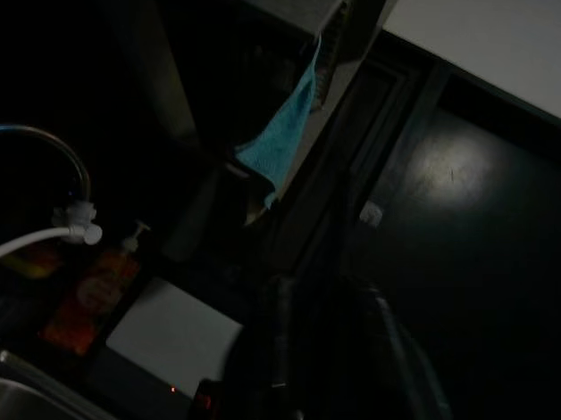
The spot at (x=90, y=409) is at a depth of 547 mm.
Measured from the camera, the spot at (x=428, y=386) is 64 mm away.
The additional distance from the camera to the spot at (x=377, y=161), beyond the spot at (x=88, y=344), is 338 mm.
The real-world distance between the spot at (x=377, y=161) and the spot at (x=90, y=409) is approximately 828 mm.
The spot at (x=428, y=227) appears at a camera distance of 977 mm.
